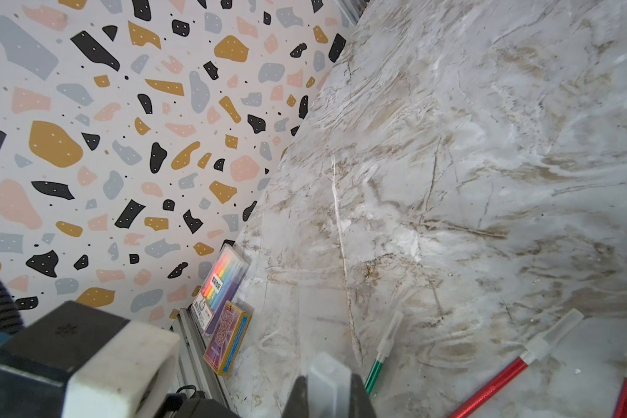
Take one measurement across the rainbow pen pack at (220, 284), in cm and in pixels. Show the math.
Actual span ≈ 13.8 cm
Edges: (198, 325), (238, 254)
Apparent span = √((238 − 198)² + (325 − 254)²) = 81 px
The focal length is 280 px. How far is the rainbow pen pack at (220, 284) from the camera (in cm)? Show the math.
Distance from the camera = focal length × actual span ÷ apparent span = 280 × 13.8 ÷ 81 = 47.7 cm
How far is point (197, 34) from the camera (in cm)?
49.1
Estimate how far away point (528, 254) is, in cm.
22.5
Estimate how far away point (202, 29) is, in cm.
49.3
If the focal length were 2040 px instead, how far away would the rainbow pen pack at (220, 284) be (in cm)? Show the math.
Distance from the camera = focal length × actual span ÷ apparent span = 2040 × 13.8 ÷ 81 = 347.6 cm
